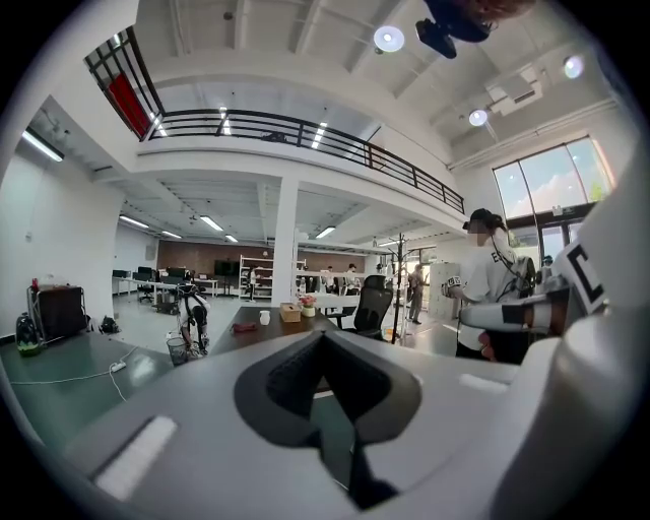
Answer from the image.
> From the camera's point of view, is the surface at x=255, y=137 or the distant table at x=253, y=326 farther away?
the surface at x=255, y=137
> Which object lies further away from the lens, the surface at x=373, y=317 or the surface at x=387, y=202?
the surface at x=387, y=202
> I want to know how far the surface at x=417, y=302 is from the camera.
3.8 m
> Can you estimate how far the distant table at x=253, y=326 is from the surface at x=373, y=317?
1.2 m
